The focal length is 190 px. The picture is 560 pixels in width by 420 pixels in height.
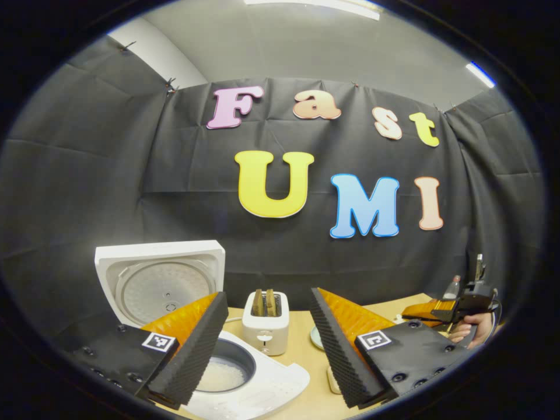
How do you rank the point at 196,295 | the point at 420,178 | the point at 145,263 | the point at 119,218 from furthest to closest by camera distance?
the point at 420,178 > the point at 119,218 > the point at 196,295 > the point at 145,263

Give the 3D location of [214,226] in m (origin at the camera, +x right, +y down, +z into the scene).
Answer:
(-0.289, 0.081, 0.788)

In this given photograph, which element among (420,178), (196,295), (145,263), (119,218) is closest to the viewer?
(145,263)

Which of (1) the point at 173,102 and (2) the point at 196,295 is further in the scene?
(1) the point at 173,102

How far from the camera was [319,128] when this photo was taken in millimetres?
821

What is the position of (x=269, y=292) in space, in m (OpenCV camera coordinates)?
(-0.030, 0.307, 0.554)

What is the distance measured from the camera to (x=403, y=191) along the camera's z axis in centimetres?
78.3

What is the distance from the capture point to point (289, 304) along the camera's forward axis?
0.789 meters

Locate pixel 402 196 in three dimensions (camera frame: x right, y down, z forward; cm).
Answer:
(61.0, -7.6, 78.1)

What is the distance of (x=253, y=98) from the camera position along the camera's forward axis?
852 mm

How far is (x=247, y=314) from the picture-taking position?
0.459m

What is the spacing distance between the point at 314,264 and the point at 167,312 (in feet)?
2.115

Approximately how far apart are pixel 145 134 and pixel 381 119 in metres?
1.276

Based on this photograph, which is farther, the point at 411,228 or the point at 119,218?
the point at 411,228

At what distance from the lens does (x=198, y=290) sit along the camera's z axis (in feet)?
1.108

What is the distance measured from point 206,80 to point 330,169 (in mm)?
2489

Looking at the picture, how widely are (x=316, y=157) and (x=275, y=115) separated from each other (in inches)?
13.23

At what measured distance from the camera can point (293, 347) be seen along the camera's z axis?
1.520 feet

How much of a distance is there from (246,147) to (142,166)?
0.560 m

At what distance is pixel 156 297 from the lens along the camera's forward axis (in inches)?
10.26

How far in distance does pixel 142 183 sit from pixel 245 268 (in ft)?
2.346

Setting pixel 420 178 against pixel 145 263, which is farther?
pixel 420 178

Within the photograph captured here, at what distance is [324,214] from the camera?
31.54 inches
